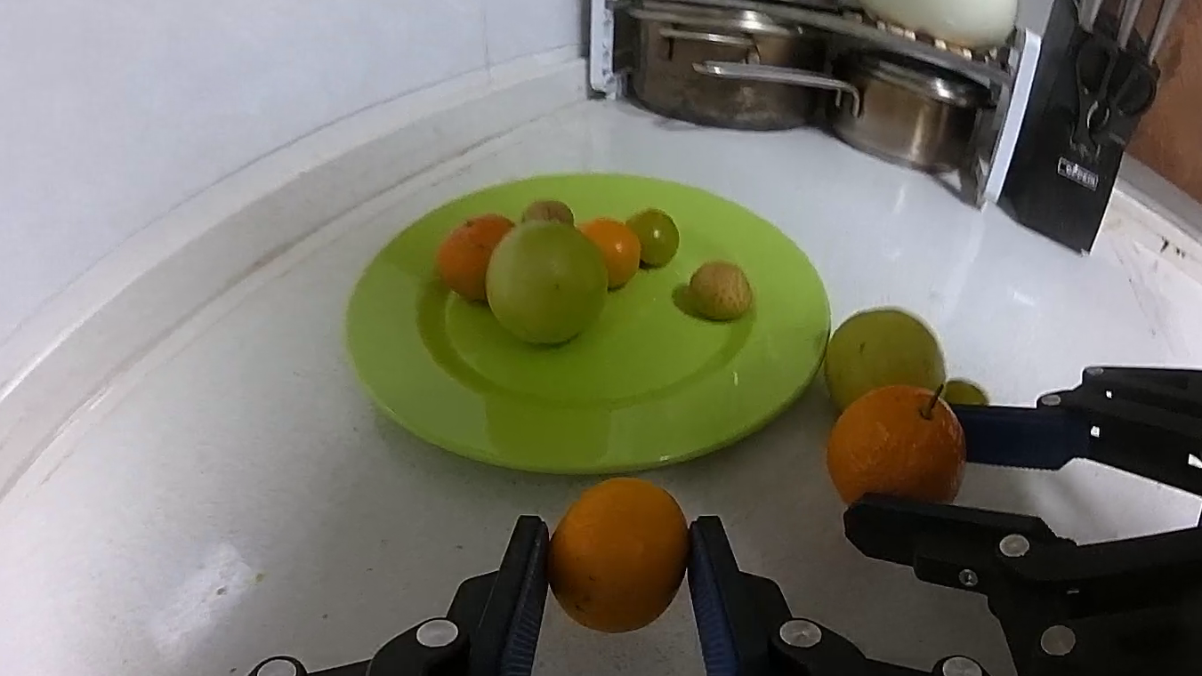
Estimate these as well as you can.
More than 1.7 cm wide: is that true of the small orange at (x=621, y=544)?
yes

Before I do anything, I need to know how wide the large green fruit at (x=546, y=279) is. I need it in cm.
4.9 cm

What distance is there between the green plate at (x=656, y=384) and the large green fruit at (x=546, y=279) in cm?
5.9 cm

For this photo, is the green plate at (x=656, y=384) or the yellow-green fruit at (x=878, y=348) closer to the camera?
the yellow-green fruit

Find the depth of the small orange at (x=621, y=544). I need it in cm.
10.7 cm

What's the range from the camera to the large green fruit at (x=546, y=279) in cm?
20.2 cm

